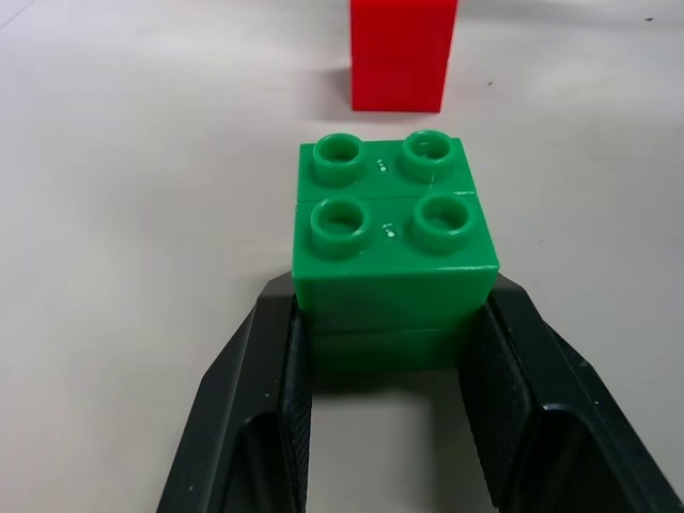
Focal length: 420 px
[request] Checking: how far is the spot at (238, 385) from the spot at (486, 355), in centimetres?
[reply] 4.2 cm
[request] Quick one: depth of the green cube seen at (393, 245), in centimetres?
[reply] 7.2 cm
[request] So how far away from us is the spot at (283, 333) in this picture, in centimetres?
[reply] 7.0 cm
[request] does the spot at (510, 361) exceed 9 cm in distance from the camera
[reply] no
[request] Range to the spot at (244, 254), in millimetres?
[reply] 110 mm
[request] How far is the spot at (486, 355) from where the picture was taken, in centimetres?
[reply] 7.4 cm
